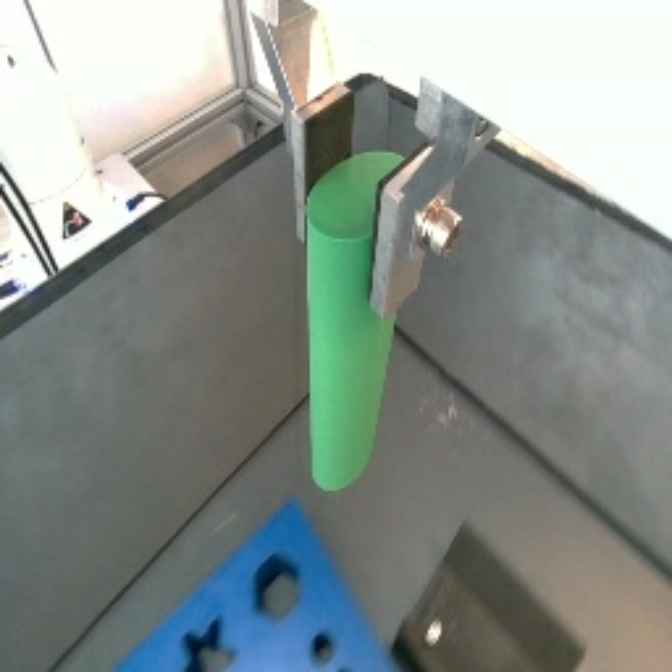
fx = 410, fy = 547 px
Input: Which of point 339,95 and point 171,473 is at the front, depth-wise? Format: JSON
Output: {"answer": "point 339,95"}
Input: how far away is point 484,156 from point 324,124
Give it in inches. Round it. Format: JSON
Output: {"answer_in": 17}
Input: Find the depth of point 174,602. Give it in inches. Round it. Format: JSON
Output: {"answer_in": 16}
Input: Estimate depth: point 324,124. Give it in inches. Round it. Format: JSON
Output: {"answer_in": 5}
